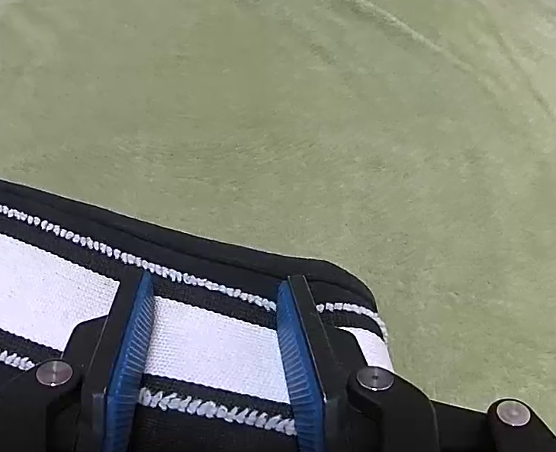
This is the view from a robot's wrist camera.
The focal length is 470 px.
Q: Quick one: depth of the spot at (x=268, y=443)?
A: 9.7 centimetres from the camera.
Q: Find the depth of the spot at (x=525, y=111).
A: It's 22.8 centimetres away.
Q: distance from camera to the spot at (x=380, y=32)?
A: The camera is 26.3 centimetres from the spot at (x=380, y=32).
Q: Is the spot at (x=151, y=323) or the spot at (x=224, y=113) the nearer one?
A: The spot at (x=151, y=323) is closest.
